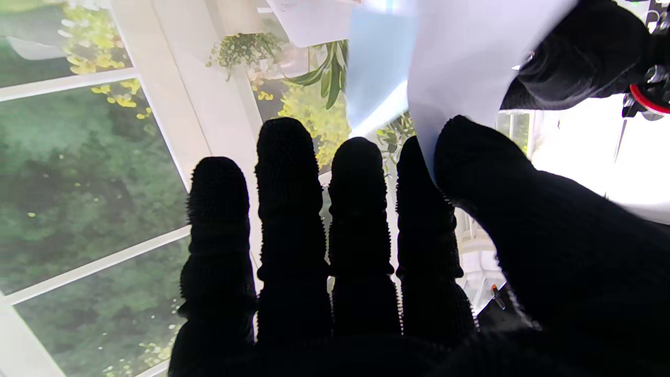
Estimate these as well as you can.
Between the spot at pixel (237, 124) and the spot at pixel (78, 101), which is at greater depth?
The spot at pixel (237, 124)
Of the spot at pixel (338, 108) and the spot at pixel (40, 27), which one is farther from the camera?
The spot at pixel (338, 108)
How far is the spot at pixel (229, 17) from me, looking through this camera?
About 40.5 cm
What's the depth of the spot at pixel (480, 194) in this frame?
About 6.4 cm
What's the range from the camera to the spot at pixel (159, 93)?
About 36.6 cm
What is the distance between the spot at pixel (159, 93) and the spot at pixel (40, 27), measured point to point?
About 12.0 cm
